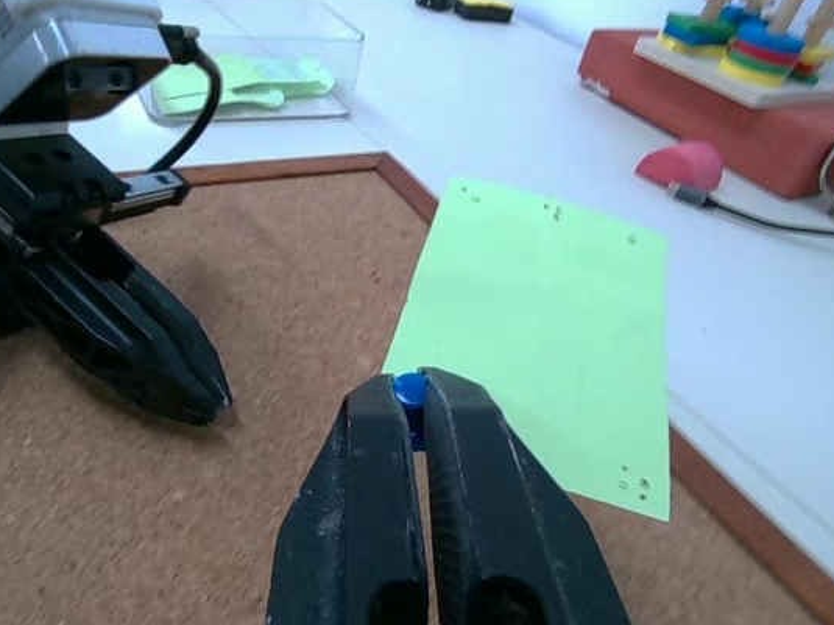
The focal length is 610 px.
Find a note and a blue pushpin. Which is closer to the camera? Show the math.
Note: pixel (535, 300), depth ≈ 13.3 cm
Blue pushpin: pixel (410, 385), depth ≈ 10.1 cm
Depths: 10.1 < 13.3
Answer: blue pushpin
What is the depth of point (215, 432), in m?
0.196
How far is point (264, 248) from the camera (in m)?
0.279
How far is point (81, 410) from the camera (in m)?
0.194
